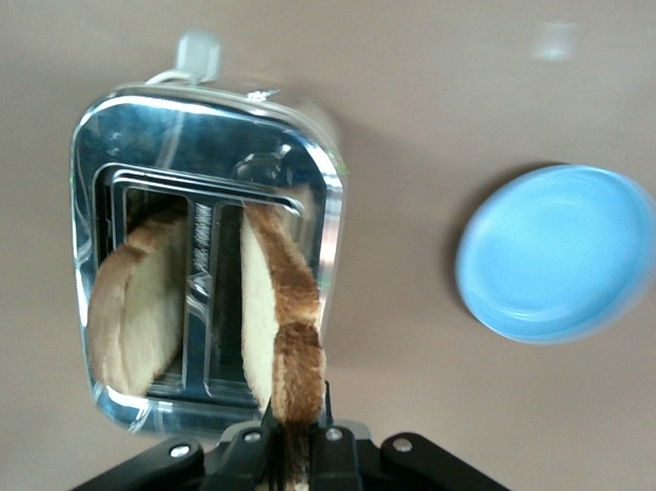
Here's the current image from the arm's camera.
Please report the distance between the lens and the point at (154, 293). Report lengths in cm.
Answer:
24.2 cm
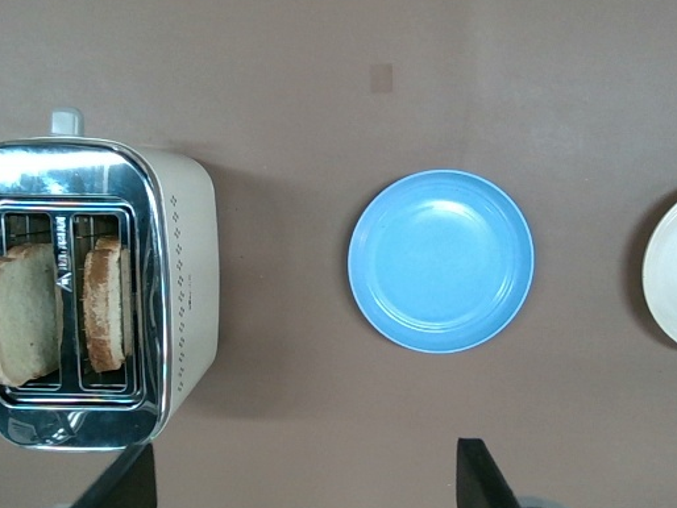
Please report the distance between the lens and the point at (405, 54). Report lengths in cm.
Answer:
53.8 cm
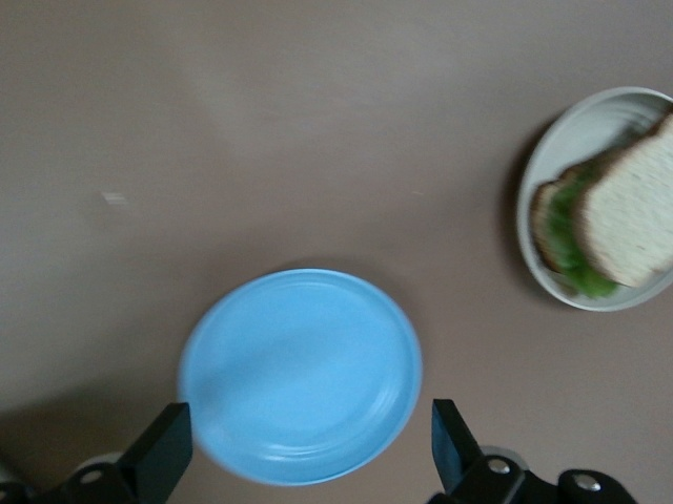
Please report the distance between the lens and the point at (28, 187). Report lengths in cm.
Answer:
29.8 cm
